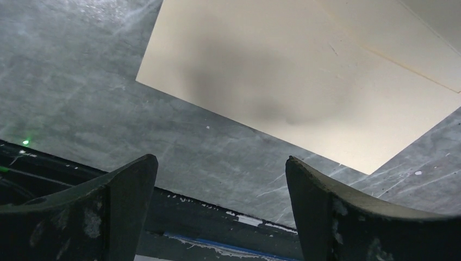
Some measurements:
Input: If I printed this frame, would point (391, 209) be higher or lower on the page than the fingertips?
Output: Lower.
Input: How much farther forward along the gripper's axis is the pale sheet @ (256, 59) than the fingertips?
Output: Around 4.4 centimeters.
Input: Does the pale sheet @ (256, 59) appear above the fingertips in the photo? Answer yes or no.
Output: Yes.
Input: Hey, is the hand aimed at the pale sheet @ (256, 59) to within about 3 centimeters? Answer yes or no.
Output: No.
